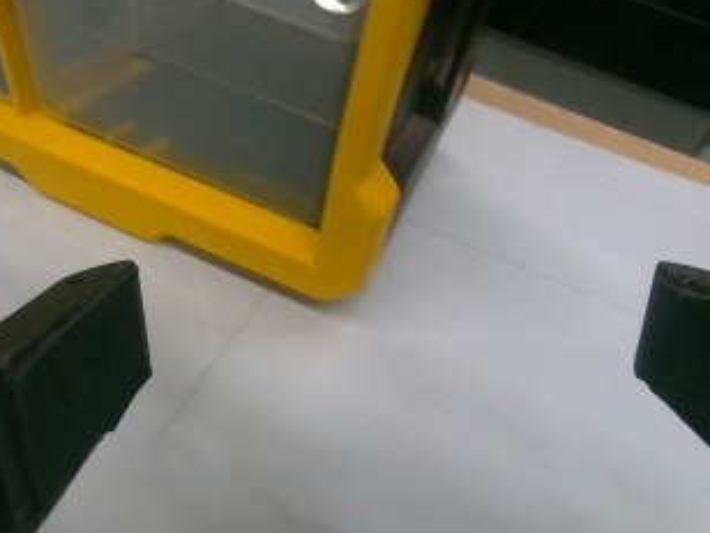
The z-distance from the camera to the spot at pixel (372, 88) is 11.6 centimeters.
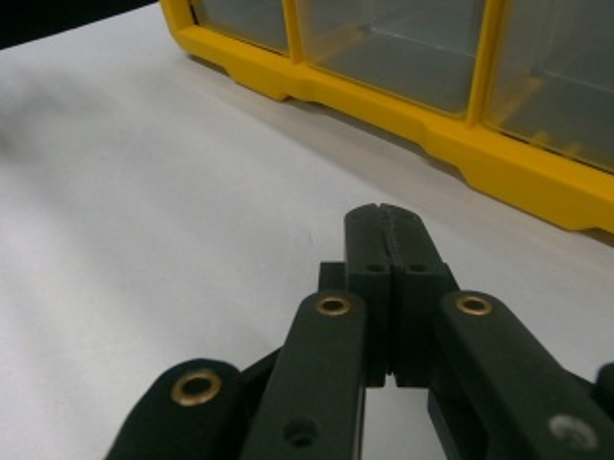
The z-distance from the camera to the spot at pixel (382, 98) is 21.6 centimeters.
